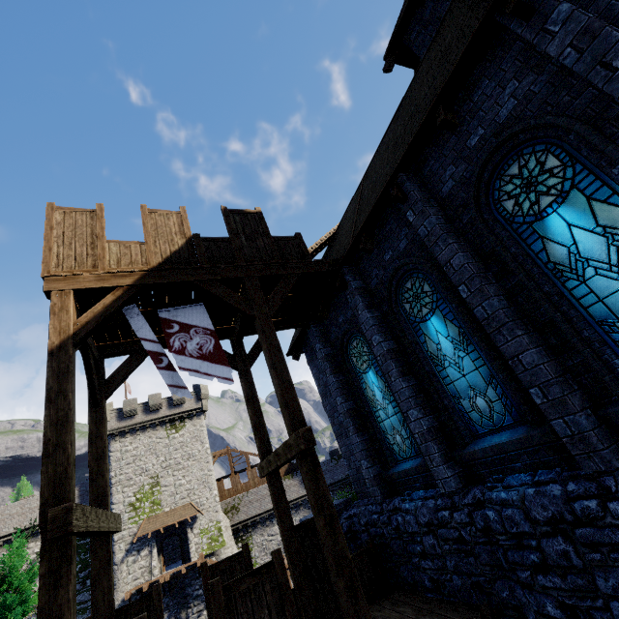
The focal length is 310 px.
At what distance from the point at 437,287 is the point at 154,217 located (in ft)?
23.3

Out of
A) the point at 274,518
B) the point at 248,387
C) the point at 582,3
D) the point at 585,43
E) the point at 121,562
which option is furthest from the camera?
the point at 274,518

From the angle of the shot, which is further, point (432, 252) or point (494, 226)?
point (432, 252)

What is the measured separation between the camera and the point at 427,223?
6.03 m

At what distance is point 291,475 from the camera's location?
37000mm

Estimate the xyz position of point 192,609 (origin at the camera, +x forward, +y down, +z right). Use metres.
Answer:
(27.92, 27.09, -10.51)

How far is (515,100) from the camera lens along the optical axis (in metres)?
4.80

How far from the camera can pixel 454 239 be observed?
5.71m

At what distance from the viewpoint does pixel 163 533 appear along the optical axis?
102 feet

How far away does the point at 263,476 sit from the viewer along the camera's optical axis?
26.5ft

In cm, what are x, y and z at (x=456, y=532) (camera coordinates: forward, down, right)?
(610, 439, 289)

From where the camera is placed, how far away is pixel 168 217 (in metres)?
8.08

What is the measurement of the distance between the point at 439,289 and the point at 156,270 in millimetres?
6228

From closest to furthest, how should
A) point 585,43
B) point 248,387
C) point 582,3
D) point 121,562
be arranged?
1. point 585,43
2. point 582,3
3. point 248,387
4. point 121,562

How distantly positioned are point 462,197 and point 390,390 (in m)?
4.97

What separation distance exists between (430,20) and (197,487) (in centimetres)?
3998

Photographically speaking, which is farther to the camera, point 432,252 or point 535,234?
point 432,252

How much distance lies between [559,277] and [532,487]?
331cm

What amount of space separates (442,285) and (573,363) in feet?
8.01

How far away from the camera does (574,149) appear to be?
427 centimetres

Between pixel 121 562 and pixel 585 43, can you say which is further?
pixel 121 562

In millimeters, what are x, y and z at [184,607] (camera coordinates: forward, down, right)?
(28188, 27175, -11407)

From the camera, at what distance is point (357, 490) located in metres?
10.4
